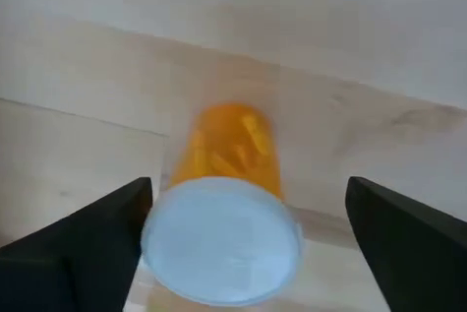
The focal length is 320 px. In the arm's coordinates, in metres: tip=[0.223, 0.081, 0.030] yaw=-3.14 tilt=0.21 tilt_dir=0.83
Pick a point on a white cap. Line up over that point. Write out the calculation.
White cap: pixel (222, 241)
Going straight down, the gripper lands at: (250, 190)
Offset right in the picture ≈ -0.006 m
Offset up in the picture ≈ 0.005 m, ignoring height (the point only appears below the landing spot because of the viewpoint)
Picture right, in the arm's axes = (cos(yaw), sin(yaw)) = (cos(-3.14), sin(-3.14)) = (-1.000, -0.002)
Picture up, in the arm's axes = (-sin(yaw), cos(yaw)) = (0.002, -1.000)
Move = offset right × picture right + offset up × picture up = -0.006 × (-1.000, -0.002) + 0.005 × (0.002, -1.000) = (0.006, -0.005) m
Goal = tip + move = (0.223, 0.081) + (0.006, -0.005) = (0.229, 0.076) m
Distance to move = √(0.006² + (-0.005)²) = 0.008 m
Lined up before the move (within 0.02 m)? 0.008 < 0.02, so yes
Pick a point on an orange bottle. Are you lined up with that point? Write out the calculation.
Orange bottle: pixel (227, 156)
Going straight down, the gripper lands at: (250, 190)
Offset right in the picture ≈ -0.008 m
Offset up in the picture ≈ 0.014 m
Picture right, in the arm's axes = (cos(yaw), sin(yaw)) = (cos(-3.14), sin(-3.14)) = (-1.000, -0.002)
Picture up, in the arm's axes = (-sin(yaw), cos(yaw)) = (0.002, -1.000)
Move = offset right × picture right + offset up × picture up = -0.008 × (-1.000, -0.002) + 0.014 × (0.002, -1.000) = (0.008, -0.014) m
Goal = tip + move = (0.223, 0.081) + (0.008, -0.014) = (0.231, 0.067) m
Distance to move = √(0.008² + (-0.014)²) = 0.016 m
Lined up (within 0.02 m)? 0.016 < 0.02, so yes
